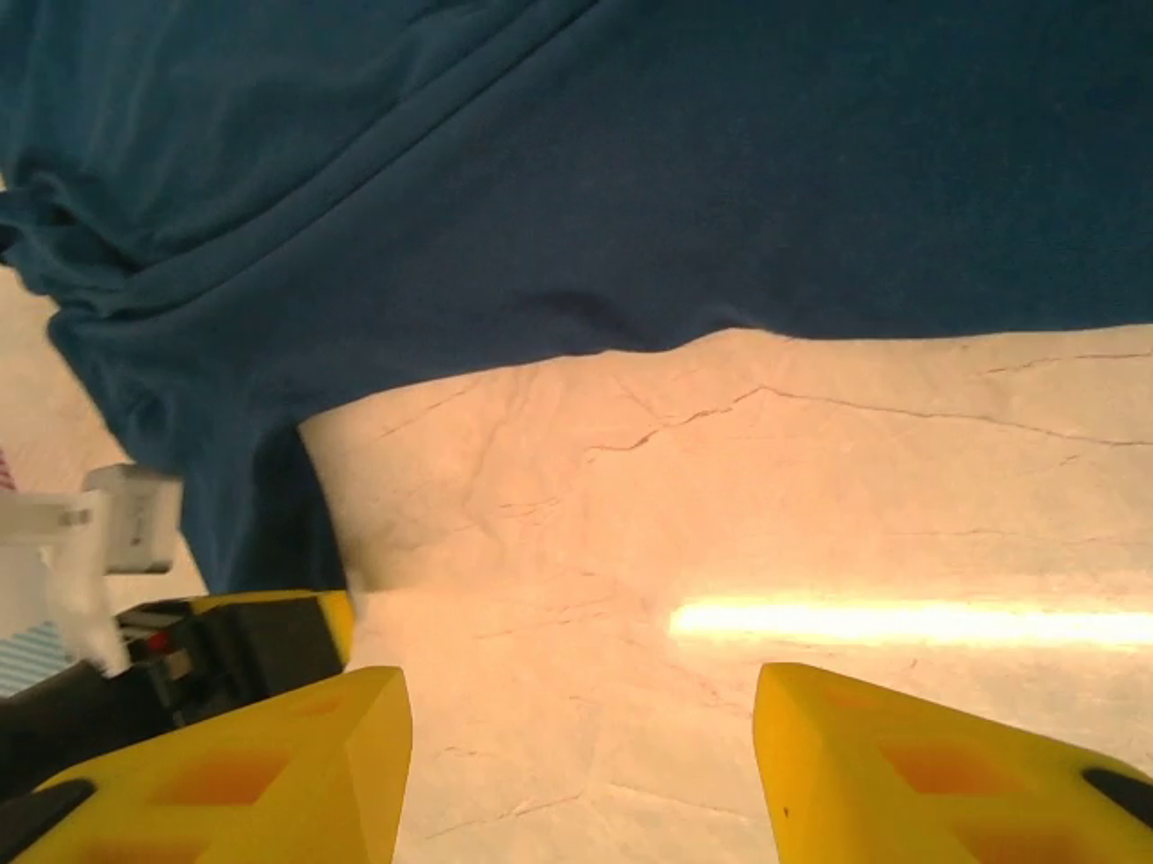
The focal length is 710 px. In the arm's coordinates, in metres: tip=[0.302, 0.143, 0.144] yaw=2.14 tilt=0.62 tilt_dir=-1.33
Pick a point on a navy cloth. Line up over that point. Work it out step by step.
Navy cloth: at (290, 211)
Where the gripper would land: (841, 451)
Offset right in the picture ≈ -0.234 m
Offset up in the picture ≈ 0.072 m
Picture right, in the arm's axes = (cos(yaw), sin(yaw)) = (cos(2.14), sin(2.14)) = (-0.539, 0.842)
Picture up, in the arm's axes = (-sin(yaw), cos(yaw)) = (-0.842, -0.539)
Move = offset right · picture right + offset up · picture up = -0.234 · (-0.539, 0.842) + 0.072 · (-0.842, -0.539) = (0.066, -0.236) m
Target = tip + move = (0.302, 0.143) + (0.066, -0.236) = (0.368, -0.093) m
Length of the move = √(0.066² + (-0.236)²) = 0.245 m
Lined up to begin with (within 0.02 m)? 0.245 ≥ 0.02, so no
